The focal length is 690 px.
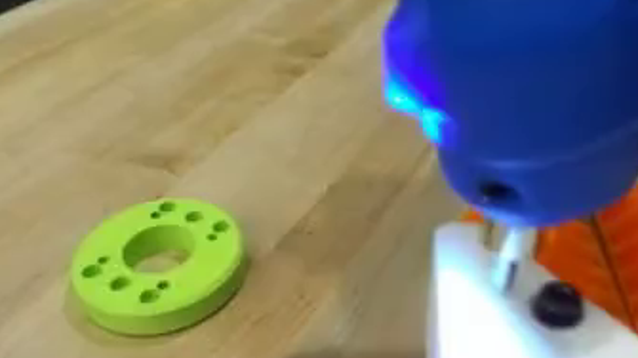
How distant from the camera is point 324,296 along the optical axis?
380 mm

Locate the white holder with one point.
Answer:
[637,351]

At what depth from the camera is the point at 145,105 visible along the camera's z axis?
0.54 m

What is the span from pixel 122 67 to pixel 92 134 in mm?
100

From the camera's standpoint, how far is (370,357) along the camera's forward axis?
348 mm

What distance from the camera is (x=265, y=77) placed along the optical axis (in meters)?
0.57

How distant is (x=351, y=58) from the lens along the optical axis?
23.33 inches

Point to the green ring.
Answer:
(162, 261)

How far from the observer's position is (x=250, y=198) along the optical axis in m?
0.45

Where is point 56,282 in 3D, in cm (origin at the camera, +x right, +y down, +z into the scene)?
(-14.1, 5.5, 40.2)

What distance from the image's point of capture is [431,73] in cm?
11.3

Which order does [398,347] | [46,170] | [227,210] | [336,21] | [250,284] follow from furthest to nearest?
1. [336,21]
2. [46,170]
3. [227,210]
4. [250,284]
5. [398,347]

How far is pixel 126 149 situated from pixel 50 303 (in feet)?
0.46

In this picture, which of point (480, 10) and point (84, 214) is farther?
point (84, 214)

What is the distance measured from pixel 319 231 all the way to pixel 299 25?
0.941 feet

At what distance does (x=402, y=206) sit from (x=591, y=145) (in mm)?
324

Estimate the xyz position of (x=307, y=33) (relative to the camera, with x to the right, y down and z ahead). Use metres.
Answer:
(-0.010, -0.134, 0.633)

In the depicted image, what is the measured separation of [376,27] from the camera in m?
0.64

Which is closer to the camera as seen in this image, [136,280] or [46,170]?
[136,280]
